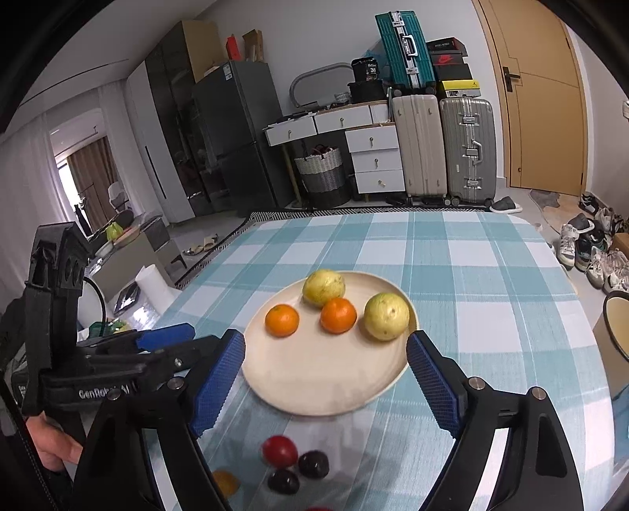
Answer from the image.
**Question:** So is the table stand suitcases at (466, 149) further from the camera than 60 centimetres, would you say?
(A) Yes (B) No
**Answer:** (A) Yes

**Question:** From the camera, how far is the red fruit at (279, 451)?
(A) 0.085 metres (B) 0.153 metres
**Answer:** (B) 0.153 metres

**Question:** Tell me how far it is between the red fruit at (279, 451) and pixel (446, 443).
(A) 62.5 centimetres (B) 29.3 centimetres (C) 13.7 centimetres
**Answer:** (C) 13.7 centimetres

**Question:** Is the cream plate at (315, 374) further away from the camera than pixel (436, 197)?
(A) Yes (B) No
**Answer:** (B) No

